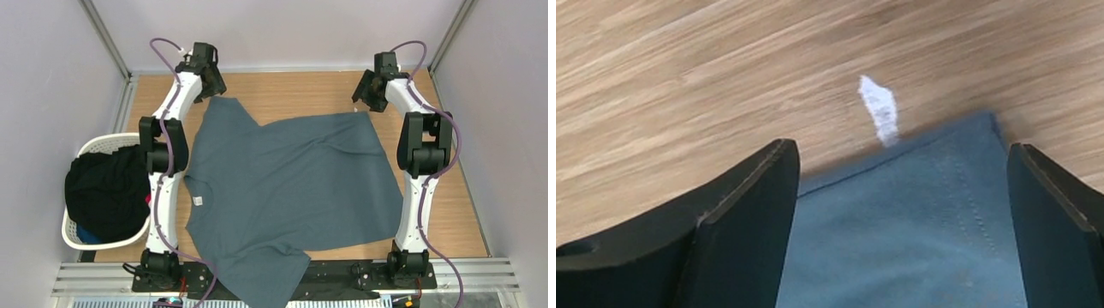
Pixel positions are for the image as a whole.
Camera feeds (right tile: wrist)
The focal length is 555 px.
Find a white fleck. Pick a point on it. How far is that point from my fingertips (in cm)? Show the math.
Where the fingertips would meet: pixel (899, 154), depth ≈ 14.9 cm
White fleck: pixel (877, 106), depth ≈ 18.4 cm
Ahead = object depth - fingertip depth = 18.4 - 14.9 = 3.5 cm
Right of the fingertips ≈ -0.8 cm
Down from the fingertips ≈ -1.1 cm
Distance = sqrt(ahead^2 + right^2 + down^2) = sqrt(3.5^2 + (-0.8)^2 + (-1.1)^2) = 3.8 cm
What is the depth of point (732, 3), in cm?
18.6
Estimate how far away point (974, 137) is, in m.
0.177
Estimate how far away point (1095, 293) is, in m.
0.078
